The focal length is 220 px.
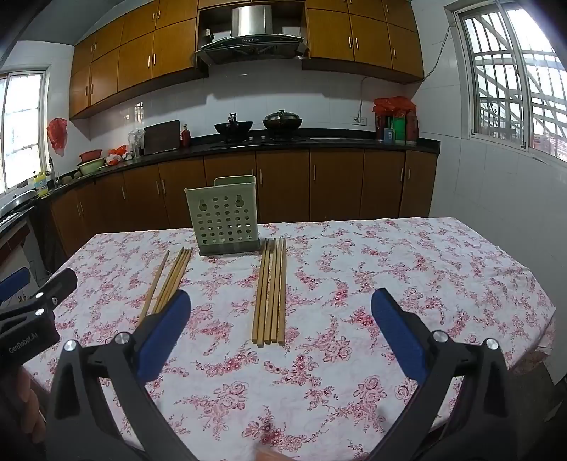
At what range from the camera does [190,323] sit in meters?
0.265

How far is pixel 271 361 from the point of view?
0.217m

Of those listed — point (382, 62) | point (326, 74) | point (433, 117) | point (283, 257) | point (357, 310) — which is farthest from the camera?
point (326, 74)

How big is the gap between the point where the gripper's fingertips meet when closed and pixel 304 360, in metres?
0.143

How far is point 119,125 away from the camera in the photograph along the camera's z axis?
5.485 feet

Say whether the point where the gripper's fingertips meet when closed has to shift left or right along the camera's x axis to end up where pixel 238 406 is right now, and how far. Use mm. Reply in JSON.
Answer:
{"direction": "left", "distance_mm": 45}

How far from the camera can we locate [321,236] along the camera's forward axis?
1.602ft

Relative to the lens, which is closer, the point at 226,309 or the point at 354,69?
the point at 226,309

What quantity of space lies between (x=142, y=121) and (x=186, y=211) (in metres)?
1.214

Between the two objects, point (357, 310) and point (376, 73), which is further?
point (376, 73)

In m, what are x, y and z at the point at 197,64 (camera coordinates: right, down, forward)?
(-0.680, -1.340, 1.267)

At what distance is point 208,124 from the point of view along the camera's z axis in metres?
1.789

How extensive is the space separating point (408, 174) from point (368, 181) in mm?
382

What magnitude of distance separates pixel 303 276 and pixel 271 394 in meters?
0.210

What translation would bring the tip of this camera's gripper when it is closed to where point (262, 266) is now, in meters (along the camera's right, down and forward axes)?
(-0.035, 0.025, 0.251)

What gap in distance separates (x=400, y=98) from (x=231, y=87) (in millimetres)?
1641

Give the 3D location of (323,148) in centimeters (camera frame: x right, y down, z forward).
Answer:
(28.8, -57.7, 143.2)

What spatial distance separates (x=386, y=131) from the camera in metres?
1.647

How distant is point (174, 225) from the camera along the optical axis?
1615mm

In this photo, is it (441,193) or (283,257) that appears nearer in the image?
(283,257)

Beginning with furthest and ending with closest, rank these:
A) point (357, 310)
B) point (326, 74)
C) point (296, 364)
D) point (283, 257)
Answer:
point (326, 74)
point (283, 257)
point (357, 310)
point (296, 364)

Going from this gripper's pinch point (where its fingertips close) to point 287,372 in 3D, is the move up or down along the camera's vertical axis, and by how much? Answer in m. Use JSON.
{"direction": "down", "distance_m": 0.118}

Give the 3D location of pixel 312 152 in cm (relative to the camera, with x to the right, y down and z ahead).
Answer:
(21.5, -55.0, 144.0)

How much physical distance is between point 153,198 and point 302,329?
1.665m

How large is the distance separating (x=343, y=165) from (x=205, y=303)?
4.713 ft

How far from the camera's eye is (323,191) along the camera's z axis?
156.7 cm

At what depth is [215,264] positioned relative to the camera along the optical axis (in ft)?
1.312
